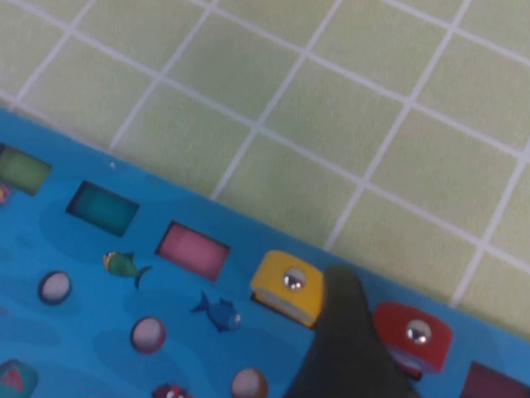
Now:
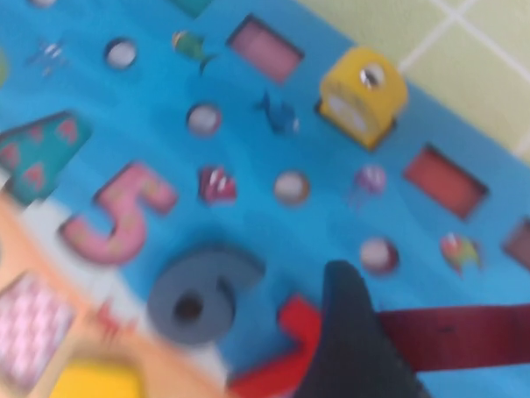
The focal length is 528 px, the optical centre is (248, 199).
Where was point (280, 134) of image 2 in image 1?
[226, 332]
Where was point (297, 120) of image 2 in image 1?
[238, 314]
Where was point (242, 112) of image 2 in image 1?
[184, 318]
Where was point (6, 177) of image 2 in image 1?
out of view
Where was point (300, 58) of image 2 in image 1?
[227, 251]
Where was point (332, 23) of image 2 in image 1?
[250, 210]
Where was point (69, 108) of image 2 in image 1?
[11, 355]
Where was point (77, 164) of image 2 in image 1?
out of view
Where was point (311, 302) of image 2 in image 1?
out of view
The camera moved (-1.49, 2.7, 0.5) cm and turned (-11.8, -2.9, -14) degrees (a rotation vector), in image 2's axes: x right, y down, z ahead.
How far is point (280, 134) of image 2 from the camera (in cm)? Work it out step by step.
Same point in image 1: (226, 332)
Lens distortion: small
Corrected for the turn = (226, 332) rotated by (11.8, 2.9, 14) degrees = (235, 216)
Shift in y = 216 − 134 = 82 px
Pixels from centre = 216 − 199 = 17 px
Depth = (focal length × move down − pixels from centre × move ahead) ÷ shift = (528 × 2.7 − 17 × 0.5) ÷ 82 = (1425.6 − 8.5) ÷ 82 = 1417.1 ÷ 82 = 17.3 cm
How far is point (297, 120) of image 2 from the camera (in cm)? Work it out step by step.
Same point in image 1: (238, 314)
Lens distortion: small
Corrected for the turn = (238, 314) rotated by (11.8, 2.9, 14) degrees = (251, 202)
Shift in y = 202 − 120 = 82 px
Pixels from centre = 202 − 199 = 3 px
Depth = (focal length × move down − pixels from centre × move ahead) ÷ shift = (528 × 2.7 − 3 × 0.5) ÷ 82 = (1425.6 − 1.5) ÷ 82 = 1424.1 ÷ 82 = 17.4 cm
